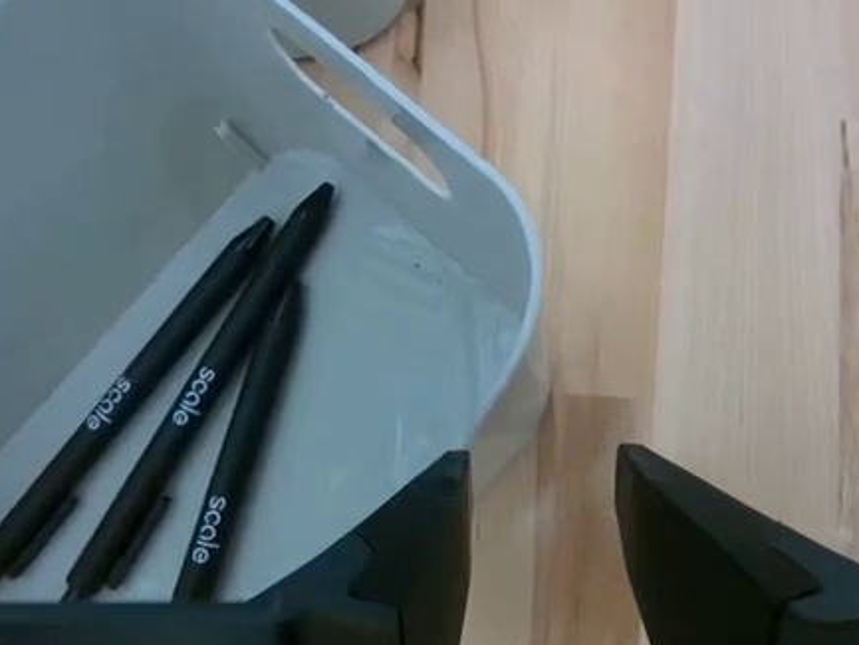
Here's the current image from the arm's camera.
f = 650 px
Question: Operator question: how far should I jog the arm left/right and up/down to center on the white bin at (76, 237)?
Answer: 4.6 inches to the left / 1.2 inches up

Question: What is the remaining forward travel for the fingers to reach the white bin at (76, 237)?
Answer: Around 2.9 inches

